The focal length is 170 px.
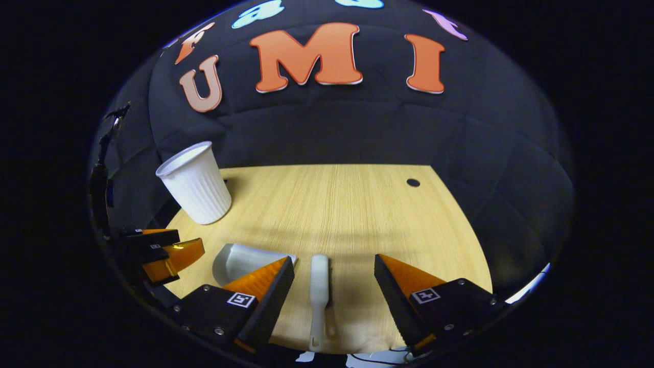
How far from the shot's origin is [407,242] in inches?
11.63

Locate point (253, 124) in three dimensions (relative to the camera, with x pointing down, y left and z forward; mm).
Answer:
(-234, 245, 461)

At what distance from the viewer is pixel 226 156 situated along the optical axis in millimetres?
550

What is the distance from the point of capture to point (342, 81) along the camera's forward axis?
1.126ft

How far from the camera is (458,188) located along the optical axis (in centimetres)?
59.5

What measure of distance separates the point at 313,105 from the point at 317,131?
9.5 cm

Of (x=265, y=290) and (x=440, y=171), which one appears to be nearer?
(x=265, y=290)

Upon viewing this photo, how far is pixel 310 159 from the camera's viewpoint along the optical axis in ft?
1.835

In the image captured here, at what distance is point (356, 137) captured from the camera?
489 millimetres

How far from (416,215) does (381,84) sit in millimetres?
407

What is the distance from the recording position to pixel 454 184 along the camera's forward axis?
0.600 m

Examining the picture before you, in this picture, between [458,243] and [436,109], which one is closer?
[458,243]

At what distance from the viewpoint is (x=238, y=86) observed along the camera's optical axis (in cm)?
34.6

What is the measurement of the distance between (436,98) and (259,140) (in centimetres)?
60.1

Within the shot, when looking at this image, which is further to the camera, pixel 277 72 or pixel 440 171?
pixel 440 171

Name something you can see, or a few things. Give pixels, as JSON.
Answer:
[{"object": "broom", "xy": [319, 286]}]

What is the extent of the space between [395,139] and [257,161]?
0.495 metres

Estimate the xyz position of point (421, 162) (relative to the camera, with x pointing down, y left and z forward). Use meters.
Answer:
(-0.107, -0.350, 0.538)
